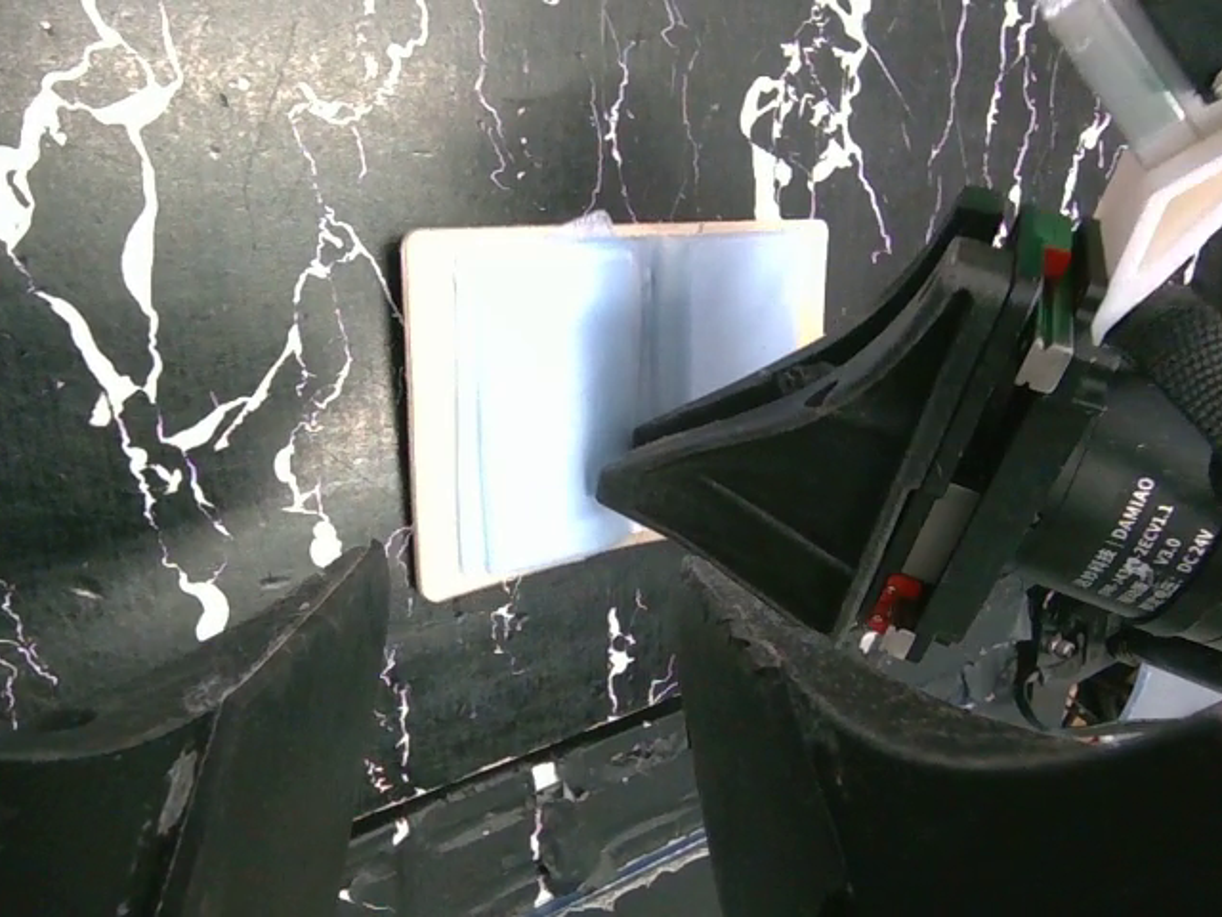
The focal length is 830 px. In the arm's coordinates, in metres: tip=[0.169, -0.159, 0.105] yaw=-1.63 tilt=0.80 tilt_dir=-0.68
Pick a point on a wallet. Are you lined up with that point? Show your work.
Wallet: at (545, 402)
Where the gripper would land if lowered straight down: (355, 458)
Offset right in the image ≈ 0.055 m
Offset up in the image ≈ 0.011 m
Image right, in the arm's axes = (cos(yaw), sin(yaw)) = (cos(-1.63), sin(-1.63)) = (-0.059, -0.998)
Image up, in the arm's axes = (-sin(yaw), cos(yaw)) = (0.998, -0.059)
Move = offset right × image right + offset up × image up = 0.055 × (-0.059, -0.998) + 0.011 × (0.998, -0.059) = (0.008, -0.056) m
Target = tip + move = (0.169, -0.159) + (0.008, -0.056) = (0.177, -0.215) m
Distance to move = √(0.008² + (-0.056)²) = 0.057 m
Lined up (within 0.02 m)? 0.057 ≥ 0.02, so no
